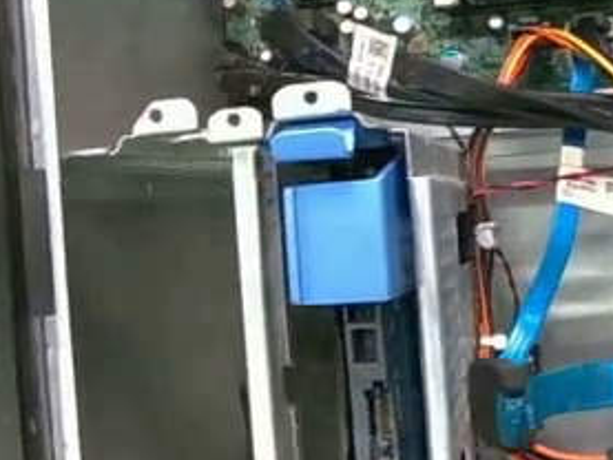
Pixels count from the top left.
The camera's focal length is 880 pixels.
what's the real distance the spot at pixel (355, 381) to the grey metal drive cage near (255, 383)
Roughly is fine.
Approx. 22 mm.
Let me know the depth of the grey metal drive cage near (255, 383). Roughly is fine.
Approx. 202 mm.
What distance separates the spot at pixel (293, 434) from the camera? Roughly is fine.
Approx. 203 mm.
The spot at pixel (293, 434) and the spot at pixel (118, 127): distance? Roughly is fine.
Approx. 98 mm.
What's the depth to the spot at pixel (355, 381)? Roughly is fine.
Approx. 197 mm.
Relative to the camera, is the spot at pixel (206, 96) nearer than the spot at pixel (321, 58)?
No.
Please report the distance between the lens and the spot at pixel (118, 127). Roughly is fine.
Approx. 246 mm.
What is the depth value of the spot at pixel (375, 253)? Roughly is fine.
Approx. 190 mm.
